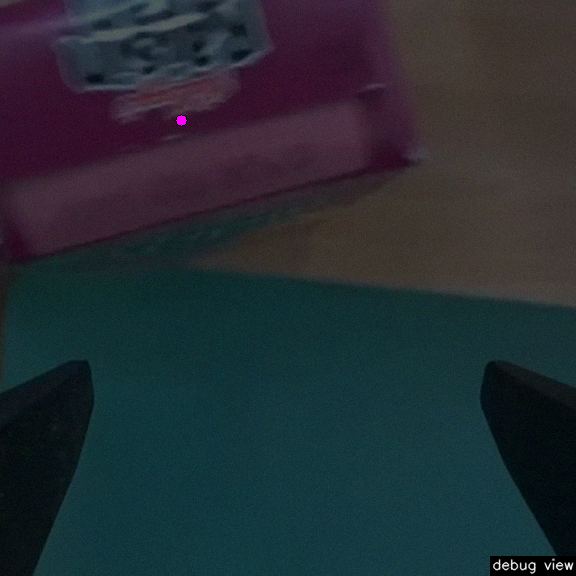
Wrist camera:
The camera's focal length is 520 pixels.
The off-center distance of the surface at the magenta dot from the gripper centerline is 2 cm left.
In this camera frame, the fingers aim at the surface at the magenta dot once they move up.
